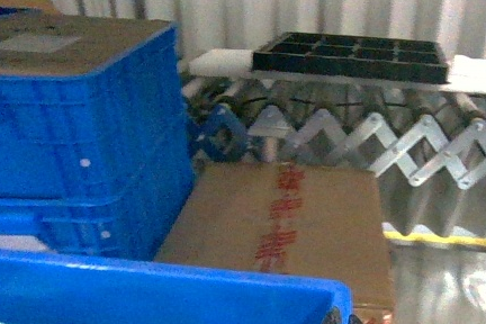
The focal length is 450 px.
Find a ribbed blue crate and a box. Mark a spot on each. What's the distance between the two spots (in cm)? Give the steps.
Ribbed blue crate: pixel (126, 224), depth ≈ 63.7 cm
Box: pixel (279, 218), depth ≈ 83.7 cm
Gap in the image plane ≈ 20.9 cm
Depth gap = 83.7 - 63.7 = 20.0 cm
Straight-line distance = sqrt(gap in the image plane^2 + depth gap^2) = sqrt(20.9^2 + 20.0^2) = 28.9 cm
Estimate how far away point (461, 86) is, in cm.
108.0
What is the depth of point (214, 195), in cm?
90.8
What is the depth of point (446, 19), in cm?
140.7
